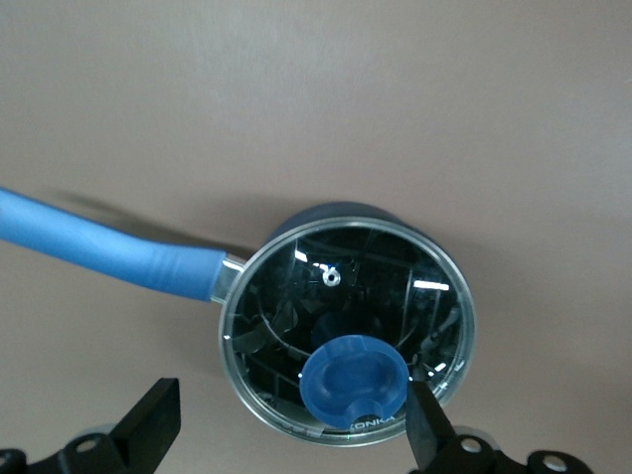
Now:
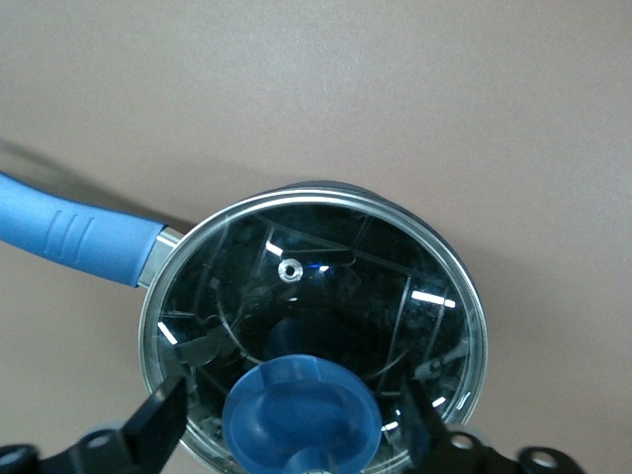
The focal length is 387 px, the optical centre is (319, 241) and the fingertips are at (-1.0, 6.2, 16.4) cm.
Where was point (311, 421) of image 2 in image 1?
[360, 380]
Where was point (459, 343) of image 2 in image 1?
[449, 314]
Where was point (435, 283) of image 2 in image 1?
[433, 273]
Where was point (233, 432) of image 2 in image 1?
[308, 393]
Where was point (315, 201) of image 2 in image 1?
[341, 223]
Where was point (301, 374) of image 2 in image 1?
[353, 347]
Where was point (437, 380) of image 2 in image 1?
[437, 349]
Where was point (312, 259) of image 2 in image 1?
[340, 264]
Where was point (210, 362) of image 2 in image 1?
[259, 350]
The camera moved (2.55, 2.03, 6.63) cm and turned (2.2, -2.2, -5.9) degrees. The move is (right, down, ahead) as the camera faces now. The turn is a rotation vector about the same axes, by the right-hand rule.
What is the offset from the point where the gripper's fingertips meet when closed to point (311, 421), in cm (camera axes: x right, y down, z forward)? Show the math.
Match in image 1: (360, 380)
Lens distortion: small
With the camera's turn undone = (360, 380) rotated by (-2.2, 2.2, 5.9) degrees = (360, 402)
Shift in x = 360 − 311 = 49 px
Pixels from centre = 360 − 319 = 41 px
Depth = (focal length × move right − pixels from centre × move ahead) ÷ shift = (387 × 2.55 − 41 × 6.63) ÷ 49 = (986.85 − 271.83) ÷ 49 = 715.02 ÷ 49 = 14.6 cm
Right of the camera = (x − centre x) × depth ÷ focal length = (311 − 319) × 14.6 ÷ 387 = -0.3 cm
Down from the camera = (y − centre y) × depth ÷ focal length = (421 − 241) × 14.6 ÷ 387 = 6.8 cm
From the fingertips = (right, down, depth) − fingertips = (-0.3, 6.8, 14.6) − (-1.0, 6.2, 16.4) = (0.7, 0.6, -1.8) cm
Would the fingertips close on that exact spot? yes
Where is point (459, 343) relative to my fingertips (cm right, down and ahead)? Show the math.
Match in image 1: (449, 314)
Lens distortion: small
With the camera's turn undone = (449, 314) rotated by (-2.2, 2.2, 5.9) degrees = (458, 345)
Shift in y = 345 − 343 = 2 px, too small to triangulate
Estimated depth ≈ 19.0 cm
Right of the camera = (x − centre x) × depth ÷ focal length = (459 − 319) × 19.0 ÷ 387 = 6.9 cm
Down from the camera = (y − centre y) × depth ÷ focal length = (343 − 241) × 19.0 ÷ 387 = 5.0 cm
From the fingertips = (right, down, depth) − fingertips = (6.9, 5.0, 19.0) − (-1.0, 6.2, 16.4) = (7.9, -1.2, 2.6) cm
Would the fingertips close on that exact spot? no
